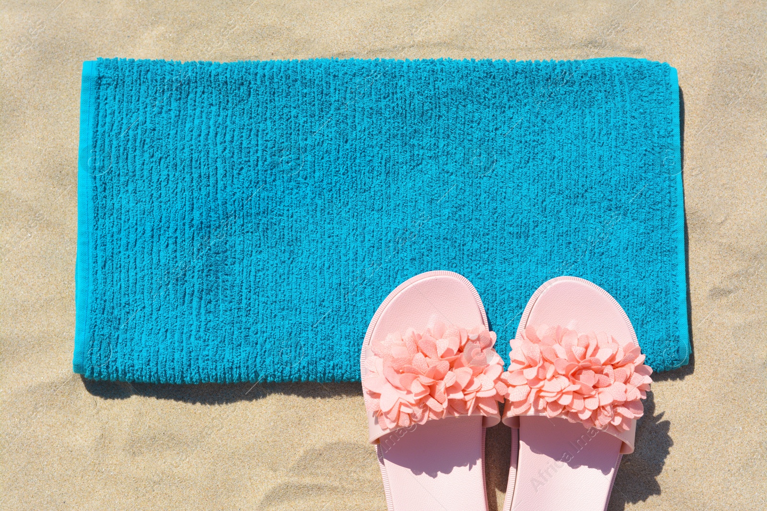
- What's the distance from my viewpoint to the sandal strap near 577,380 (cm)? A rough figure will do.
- approx. 46 centimetres
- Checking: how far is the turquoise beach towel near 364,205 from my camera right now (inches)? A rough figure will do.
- approx. 20 inches
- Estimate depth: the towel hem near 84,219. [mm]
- approx. 510 millimetres
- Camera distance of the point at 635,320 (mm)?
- approx. 517 millimetres
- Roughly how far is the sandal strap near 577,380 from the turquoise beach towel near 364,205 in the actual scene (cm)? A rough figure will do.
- approx. 22 centimetres
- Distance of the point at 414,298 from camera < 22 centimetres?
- no
